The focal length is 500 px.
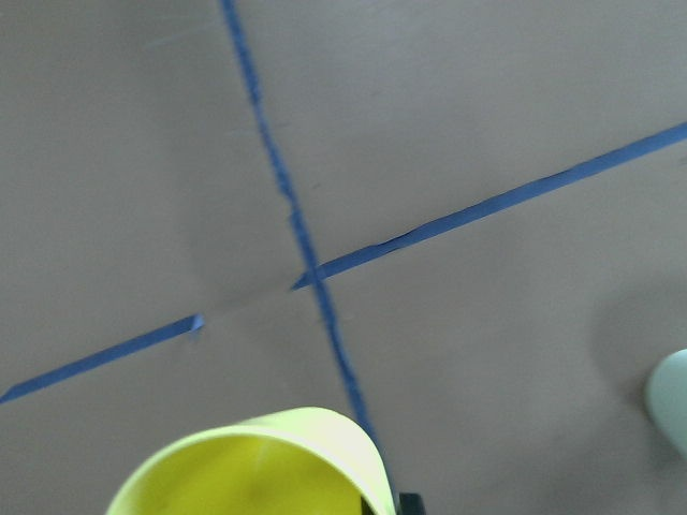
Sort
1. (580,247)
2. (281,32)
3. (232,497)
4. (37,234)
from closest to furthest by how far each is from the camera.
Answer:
(232,497) → (580,247) → (281,32) → (37,234)

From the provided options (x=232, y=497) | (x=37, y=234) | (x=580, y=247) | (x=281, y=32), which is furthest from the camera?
(x=37, y=234)

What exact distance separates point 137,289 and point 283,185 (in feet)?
0.439

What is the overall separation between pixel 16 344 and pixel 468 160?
365mm

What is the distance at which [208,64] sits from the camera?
362mm

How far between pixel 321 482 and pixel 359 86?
10.20 inches

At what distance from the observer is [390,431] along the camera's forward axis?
13.13 inches

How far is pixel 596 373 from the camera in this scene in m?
0.314

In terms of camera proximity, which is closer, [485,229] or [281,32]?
[485,229]

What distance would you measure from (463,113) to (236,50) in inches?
6.63

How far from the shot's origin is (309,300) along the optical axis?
13.59 inches

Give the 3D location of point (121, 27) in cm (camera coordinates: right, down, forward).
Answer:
(-16.9, -17.3, 37.5)

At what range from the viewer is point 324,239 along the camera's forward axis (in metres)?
0.345

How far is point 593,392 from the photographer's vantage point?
31.4cm

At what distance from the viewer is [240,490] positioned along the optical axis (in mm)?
170

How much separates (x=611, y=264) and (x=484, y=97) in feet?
0.444

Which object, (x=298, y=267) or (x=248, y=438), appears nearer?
(x=248, y=438)

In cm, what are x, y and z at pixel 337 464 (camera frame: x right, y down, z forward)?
(-0.2, 6.0, 14.4)

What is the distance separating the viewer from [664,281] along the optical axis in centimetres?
30.9

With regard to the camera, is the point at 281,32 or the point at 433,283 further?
the point at 281,32

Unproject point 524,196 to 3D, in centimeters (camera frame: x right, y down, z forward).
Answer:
(11.7, -3.9, 32.4)

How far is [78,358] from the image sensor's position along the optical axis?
14.69 inches
